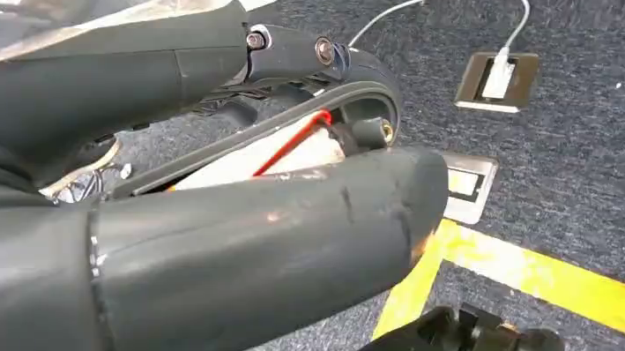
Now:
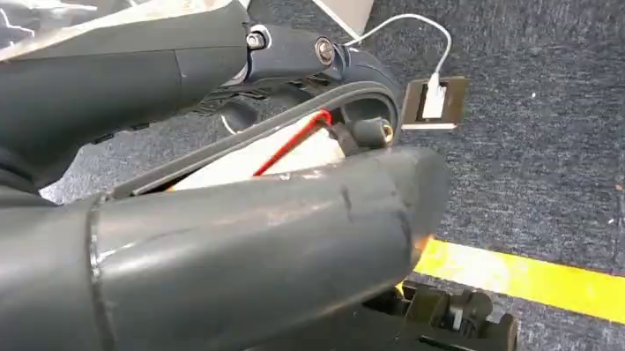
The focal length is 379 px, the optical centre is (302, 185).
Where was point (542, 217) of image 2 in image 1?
[603, 225]
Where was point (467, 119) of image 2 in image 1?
[533, 104]
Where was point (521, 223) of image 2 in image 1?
[576, 228]
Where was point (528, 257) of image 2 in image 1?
[578, 266]
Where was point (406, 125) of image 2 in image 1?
[462, 102]
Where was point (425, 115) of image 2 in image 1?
[485, 93]
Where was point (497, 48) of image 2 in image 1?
[583, 26]
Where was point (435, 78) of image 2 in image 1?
[505, 52]
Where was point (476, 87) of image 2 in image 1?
[550, 69]
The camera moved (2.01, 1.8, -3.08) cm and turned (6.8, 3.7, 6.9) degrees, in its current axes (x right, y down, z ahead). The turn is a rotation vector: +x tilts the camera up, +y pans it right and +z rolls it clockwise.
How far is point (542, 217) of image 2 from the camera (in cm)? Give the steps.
In image 1: (603, 225)
Lens distortion: small
Corrected for the turn = (603, 225) rotated by (-6.8, -3.7, -6.9) degrees = (574, 234)
Parallax in x = 574 − 542 = 32 px
Pixels from centre = 574 − 302 = 272 px
Depth = (focal length × move right − pixels from centre × move ahead) ÷ parallax = (379 × 2.01 − 272 × (-3.08)) ÷ 32 = (761.79 − (-837.76)) ÷ 32 = 1599.55 ÷ 32 = 50.0 cm
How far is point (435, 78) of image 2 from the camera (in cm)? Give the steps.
In image 1: (505, 52)
Lens distortion: small
Corrected for the turn = (505, 52) rotated by (-6.8, -3.7, -6.9) degrees = (454, 84)
Parallax in x = 454 − 435 = 19 px
Pixels from centre = 454 − 302 = 152 px
Depth = (focal length × move right − pixels from centre × move ahead) ÷ parallax = (379 × 2.01 − 152 × (-3.08)) ÷ 19 = (761.79 − (-468.16)) ÷ 19 = 1229.95 ÷ 19 = 64.7 cm
